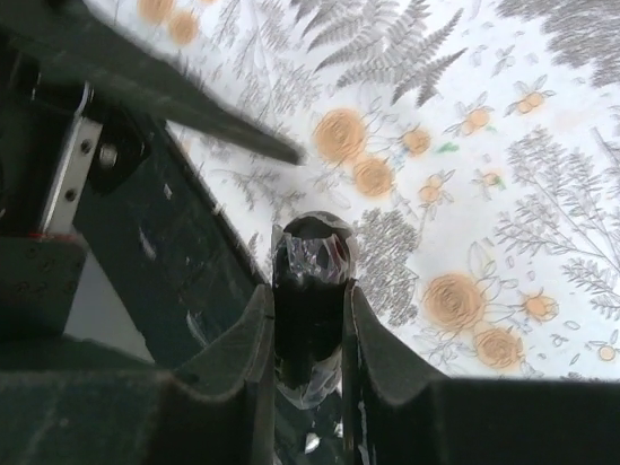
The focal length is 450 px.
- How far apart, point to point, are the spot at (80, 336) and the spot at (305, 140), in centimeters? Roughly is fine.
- 28 cm
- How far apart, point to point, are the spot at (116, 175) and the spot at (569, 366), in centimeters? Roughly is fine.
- 39 cm
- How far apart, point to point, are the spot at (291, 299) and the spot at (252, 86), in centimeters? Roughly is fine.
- 27 cm
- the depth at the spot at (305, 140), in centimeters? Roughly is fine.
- 35 cm
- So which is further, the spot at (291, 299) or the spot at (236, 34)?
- the spot at (236, 34)
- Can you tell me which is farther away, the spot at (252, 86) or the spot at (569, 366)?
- the spot at (252, 86)
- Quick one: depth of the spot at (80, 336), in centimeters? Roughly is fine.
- 42 cm
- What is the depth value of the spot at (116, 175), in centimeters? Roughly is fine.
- 41 cm
